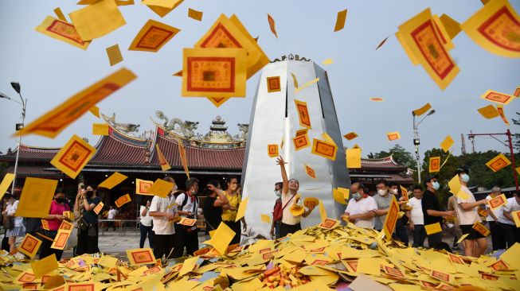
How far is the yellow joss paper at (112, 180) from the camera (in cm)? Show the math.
Edge pixels: (98, 186), (127, 176)
Real size ≈ 37.3 cm
Apparent size = sqrt((127 - 98)^2 + (186 - 176)^2) = 31 px
Focal length ≈ 360 px
Depth = focal length * real size / apparent size = 360 * 37.3 / 31 = 433.2 cm
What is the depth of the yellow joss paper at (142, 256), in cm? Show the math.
Edge pixels: (127, 258), (154, 255)
Real size ≈ 30.4 cm
Apparent size = sqrt((154 - 127)^2 + (258 - 255)^2) = 27 px
Depth = focal length * real size / apparent size = 360 * 30.4 / 27 = 405.3 cm
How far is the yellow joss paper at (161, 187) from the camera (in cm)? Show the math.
Edge pixels: (148, 188), (173, 188)
Real size ≈ 28.9 cm
Apparent size = 173 - 148 = 25 px
Depth = focal length * real size / apparent size = 360 * 28.9 / 25 = 416.2 cm
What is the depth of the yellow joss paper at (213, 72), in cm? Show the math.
Edge pixels: (182, 72), (246, 72)
Real size ≈ 30.8 cm
Apparent size = 246 - 182 = 64 px
Depth = focal length * real size / apparent size = 360 * 30.8 / 64 = 173.2 cm
